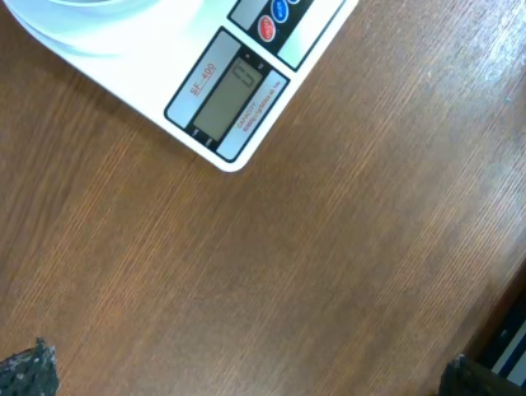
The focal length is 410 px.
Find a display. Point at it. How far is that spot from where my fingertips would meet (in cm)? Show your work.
Where the fingertips would meet: at (250, 376), depth ≈ 9.5 cm
Display: at (242, 80), depth ≈ 26.9 cm
Forward = object depth − fingertip depth = 26.9 − 9.5 = 17.4 cm
Right of the fingertips ≈ -0.8 cm
Down from the fingertips ≈ -13.0 cm
Distance = √(forward² + right² + down²) = √(17.4² + (-0.8)² + (-13.0)²) = 21.7 cm
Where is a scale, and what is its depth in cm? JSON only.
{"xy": [205, 61], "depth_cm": 26.3}
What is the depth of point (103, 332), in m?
0.301
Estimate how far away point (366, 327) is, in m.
0.308
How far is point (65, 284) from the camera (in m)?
0.296
